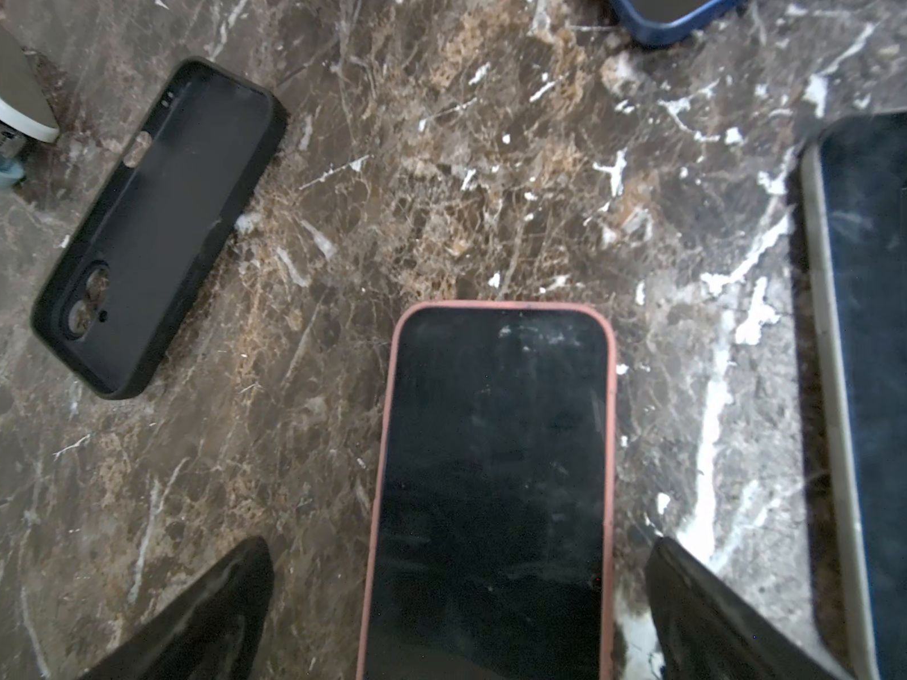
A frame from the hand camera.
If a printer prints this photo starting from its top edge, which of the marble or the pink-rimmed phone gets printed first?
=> the marble
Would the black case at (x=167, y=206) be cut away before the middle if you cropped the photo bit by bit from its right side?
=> no
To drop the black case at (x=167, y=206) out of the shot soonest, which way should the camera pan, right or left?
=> right
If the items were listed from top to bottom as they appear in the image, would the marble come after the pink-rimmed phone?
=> no
